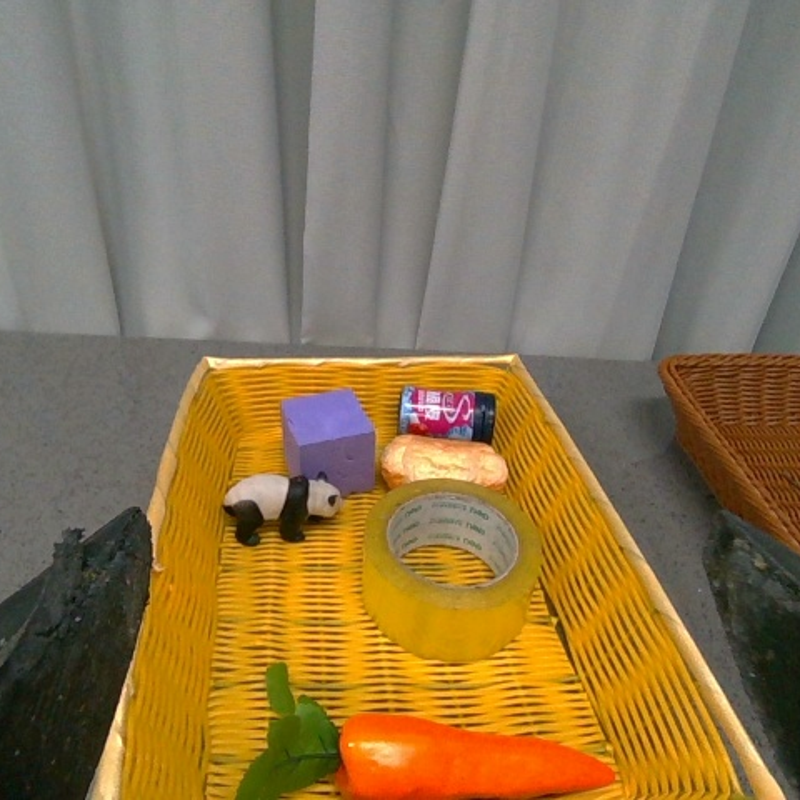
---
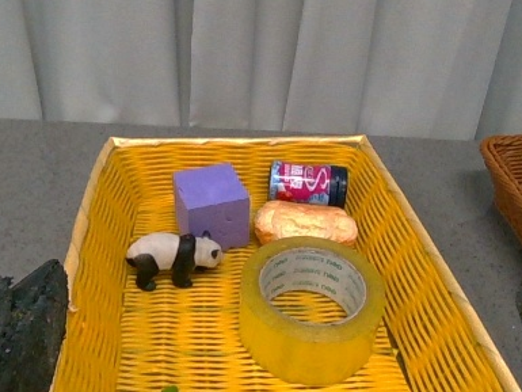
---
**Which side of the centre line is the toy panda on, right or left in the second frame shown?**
left

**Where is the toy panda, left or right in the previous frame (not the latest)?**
left

